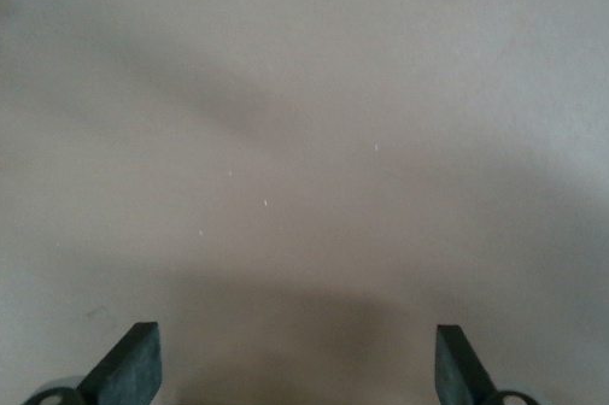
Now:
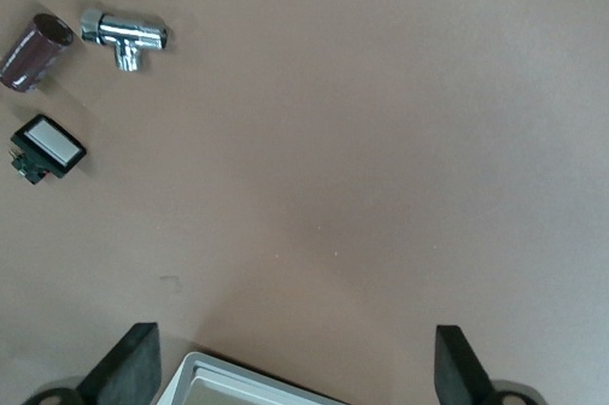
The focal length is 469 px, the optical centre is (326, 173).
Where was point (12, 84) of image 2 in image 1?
out of view
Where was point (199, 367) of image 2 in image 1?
out of view
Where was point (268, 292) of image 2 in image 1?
[212, 290]
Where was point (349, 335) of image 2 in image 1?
[334, 321]
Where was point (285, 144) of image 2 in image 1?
[144, 75]
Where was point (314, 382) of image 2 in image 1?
out of view
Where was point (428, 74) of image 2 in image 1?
out of view
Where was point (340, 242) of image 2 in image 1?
[262, 186]
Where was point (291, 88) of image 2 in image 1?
[121, 2]
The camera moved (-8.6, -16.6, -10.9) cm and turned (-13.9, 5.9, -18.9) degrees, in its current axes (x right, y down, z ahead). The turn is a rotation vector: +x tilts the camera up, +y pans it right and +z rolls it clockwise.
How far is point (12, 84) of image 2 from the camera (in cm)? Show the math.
Match in image 1: out of view, so can't triangulate
Depth by eye ≈ 35.9 cm
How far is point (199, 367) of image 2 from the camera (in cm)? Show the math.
Match in image 1: out of view, so can't triangulate
Depth by eye ≈ 53.9 cm
